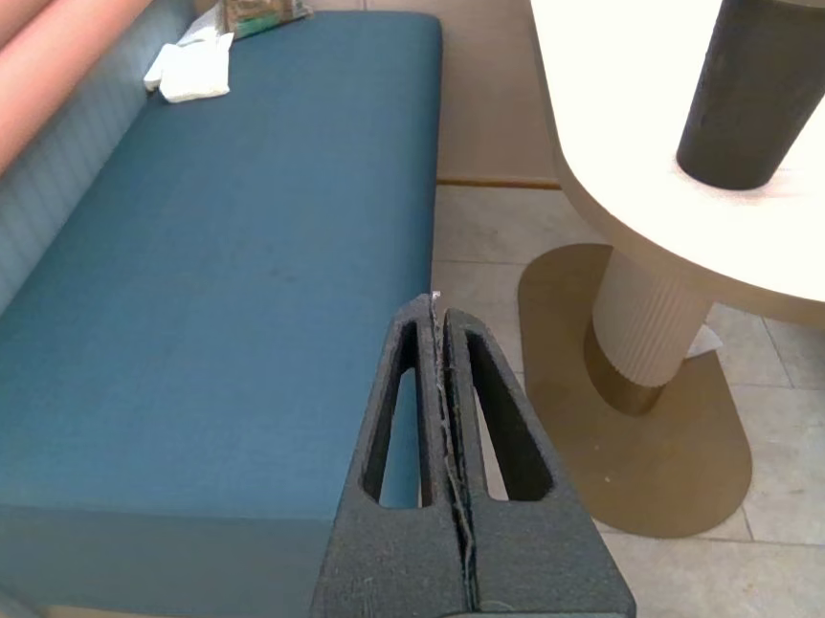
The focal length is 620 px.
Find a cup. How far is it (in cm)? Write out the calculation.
Position in the image: (768, 83)
Opposite edges: (712, 35), (818, 104)
Size in the image = sqrt((818 - 712)**2 + (104 - 35)**2) = 126 px
True size ~ 7.4 cm
Distance = focal length * true size / size in the image = 620 * 7.4 / 126 = 36.4 cm
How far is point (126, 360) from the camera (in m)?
0.702
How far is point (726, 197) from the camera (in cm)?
39.6
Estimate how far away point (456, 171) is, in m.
1.628
